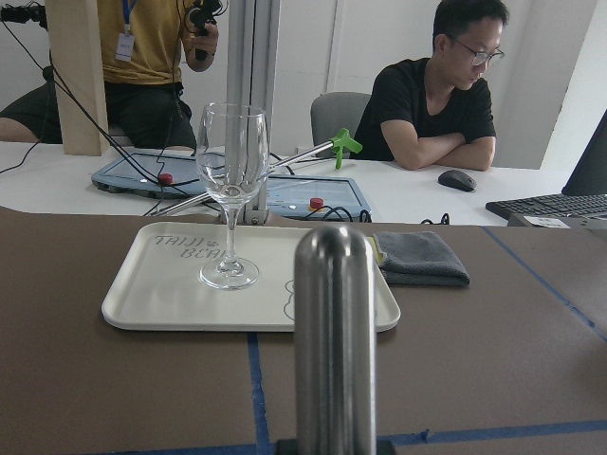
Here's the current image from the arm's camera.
Estimate the real-world distance between the spot at pixel <462, 28> and the spot at pixel <6, 154>.
1.29m
Relative to the camera, is the spot at pixel <6, 154> farther off than the spot at pixel <440, 98>?
No
Between the spot at pixel <235, 333> and the spot at pixel <442, 209>, which is at greater depth?
The spot at pixel <442, 209>
What's the spatial distance between the spot at pixel <168, 19> and the spot at pixel <235, 333>?
1.49m
Give me the range from the camera to the spot at pixel <168, 19>.
1.58m
Looking at this photo, what's the depth of the spot at pixel <31, 158>?
1.12m
